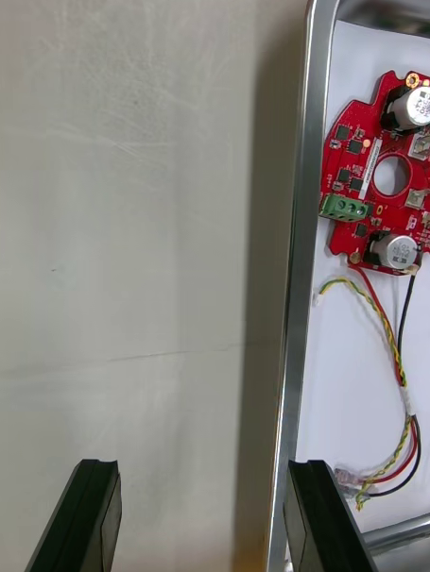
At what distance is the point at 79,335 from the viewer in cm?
15.9

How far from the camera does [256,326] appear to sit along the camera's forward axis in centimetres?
18.7

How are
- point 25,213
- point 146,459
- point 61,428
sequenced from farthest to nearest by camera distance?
1. point 146,459
2. point 61,428
3. point 25,213

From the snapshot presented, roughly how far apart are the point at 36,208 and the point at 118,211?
0.102 feet

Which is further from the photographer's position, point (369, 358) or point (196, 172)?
point (369, 358)

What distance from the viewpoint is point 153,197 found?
15.5 cm

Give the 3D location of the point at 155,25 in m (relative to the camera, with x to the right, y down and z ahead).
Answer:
(-0.022, -0.098, 0.139)

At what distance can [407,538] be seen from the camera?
0.242m

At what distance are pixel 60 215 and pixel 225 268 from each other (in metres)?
0.074

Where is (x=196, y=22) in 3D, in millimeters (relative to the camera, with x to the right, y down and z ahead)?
(-7, -102, 143)

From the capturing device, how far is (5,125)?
13.1 cm

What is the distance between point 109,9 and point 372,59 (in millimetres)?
115

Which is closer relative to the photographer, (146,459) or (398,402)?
(146,459)

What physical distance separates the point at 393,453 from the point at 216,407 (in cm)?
12.0

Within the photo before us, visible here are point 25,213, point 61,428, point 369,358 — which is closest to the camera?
point 25,213

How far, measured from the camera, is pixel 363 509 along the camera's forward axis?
23.1 centimetres

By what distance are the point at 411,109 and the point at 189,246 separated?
0.345 feet

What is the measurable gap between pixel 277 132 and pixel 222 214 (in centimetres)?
4.3

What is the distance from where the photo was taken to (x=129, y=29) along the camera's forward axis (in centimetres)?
13.6

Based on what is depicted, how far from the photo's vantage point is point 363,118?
0.165 m

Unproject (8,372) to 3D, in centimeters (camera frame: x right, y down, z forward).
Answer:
(-8.5, 3.6, 15.0)

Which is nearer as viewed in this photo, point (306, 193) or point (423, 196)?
point (306, 193)

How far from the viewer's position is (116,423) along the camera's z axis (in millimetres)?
176
